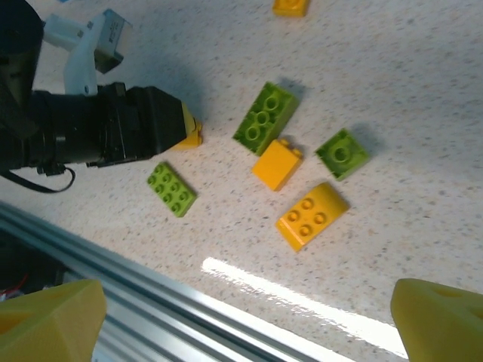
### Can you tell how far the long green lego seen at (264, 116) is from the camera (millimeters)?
279 millimeters

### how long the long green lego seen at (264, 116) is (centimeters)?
6.4 centimeters

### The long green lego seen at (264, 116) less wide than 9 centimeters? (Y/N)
Y

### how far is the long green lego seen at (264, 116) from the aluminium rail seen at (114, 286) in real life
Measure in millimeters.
290 millimeters

